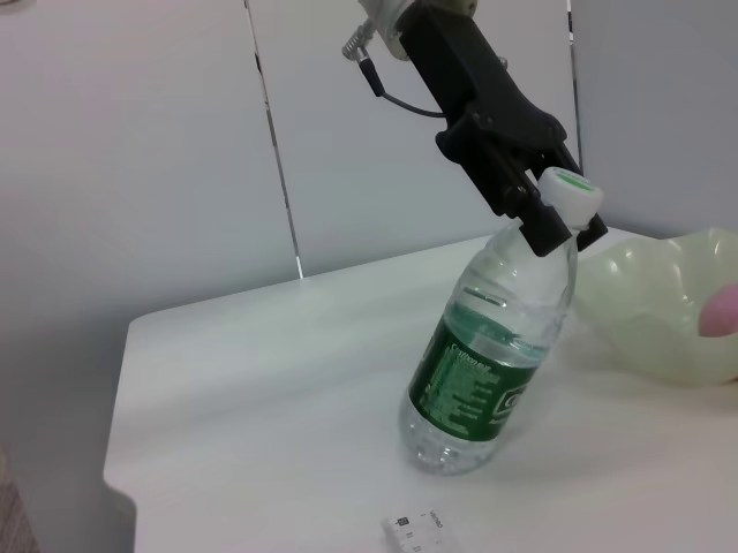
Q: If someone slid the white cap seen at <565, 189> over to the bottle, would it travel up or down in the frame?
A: down
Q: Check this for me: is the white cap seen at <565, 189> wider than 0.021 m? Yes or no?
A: yes
